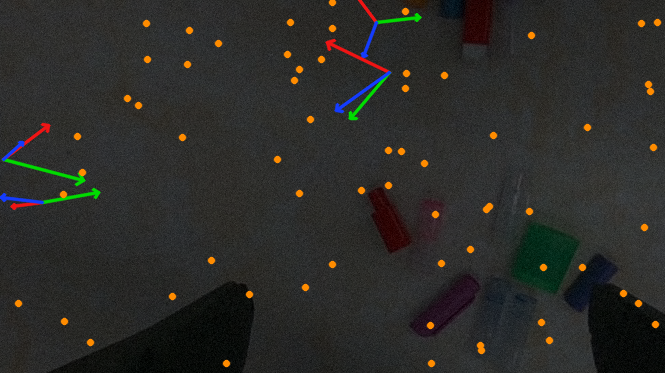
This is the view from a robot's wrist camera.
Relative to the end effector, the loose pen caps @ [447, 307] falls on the right.
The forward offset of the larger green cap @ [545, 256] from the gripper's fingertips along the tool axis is 9.6 centimeters.
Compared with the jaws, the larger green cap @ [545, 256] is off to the right.
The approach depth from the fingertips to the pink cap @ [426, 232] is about 11.5 centimeters.
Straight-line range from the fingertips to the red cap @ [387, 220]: 15.5 centimeters.
